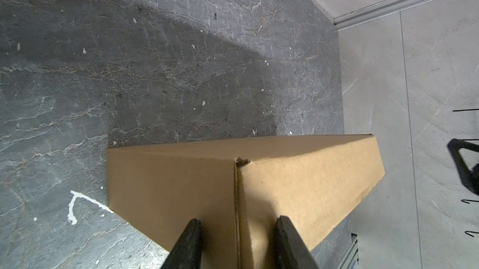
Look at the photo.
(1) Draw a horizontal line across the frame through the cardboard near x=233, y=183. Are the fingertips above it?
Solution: no
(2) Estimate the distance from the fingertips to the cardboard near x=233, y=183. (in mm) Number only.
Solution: 32
